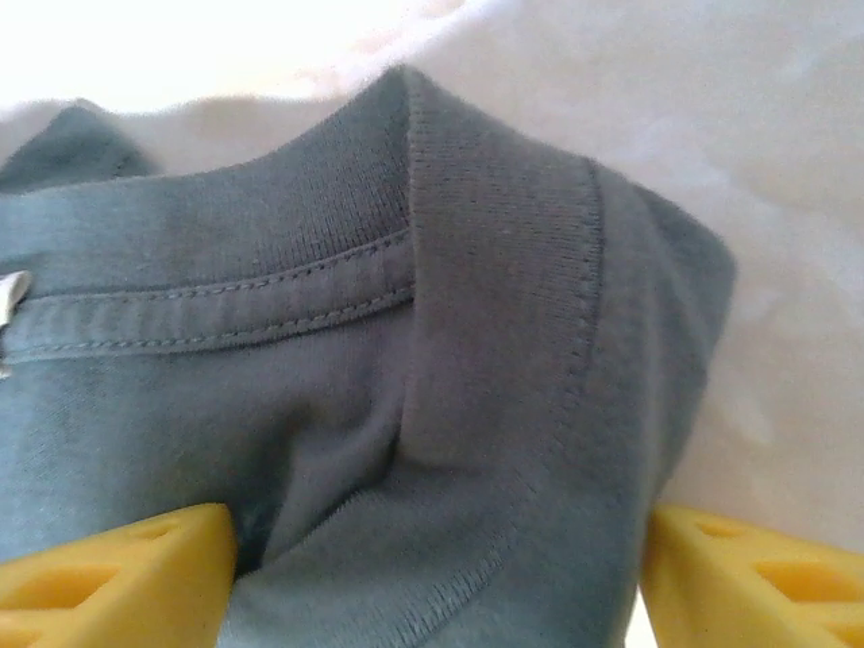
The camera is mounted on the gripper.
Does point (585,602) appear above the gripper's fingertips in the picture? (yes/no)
no
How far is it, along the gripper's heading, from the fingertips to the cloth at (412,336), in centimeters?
0.7
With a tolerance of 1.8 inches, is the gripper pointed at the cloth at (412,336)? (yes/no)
yes
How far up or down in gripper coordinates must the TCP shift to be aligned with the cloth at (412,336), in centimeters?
3.5 up
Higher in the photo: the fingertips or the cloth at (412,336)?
the cloth at (412,336)
